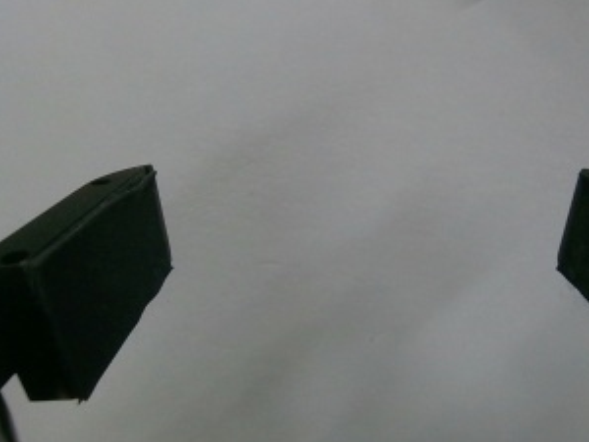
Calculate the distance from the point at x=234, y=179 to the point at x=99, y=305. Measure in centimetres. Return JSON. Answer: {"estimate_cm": 12.1}
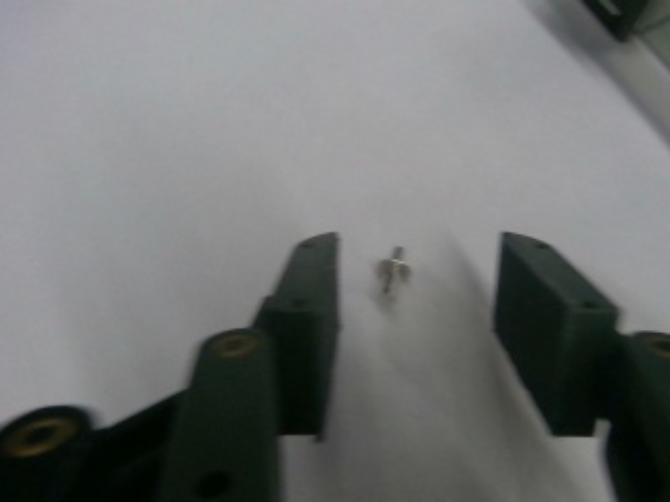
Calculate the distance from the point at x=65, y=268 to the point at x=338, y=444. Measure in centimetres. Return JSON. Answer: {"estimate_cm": 9.9}
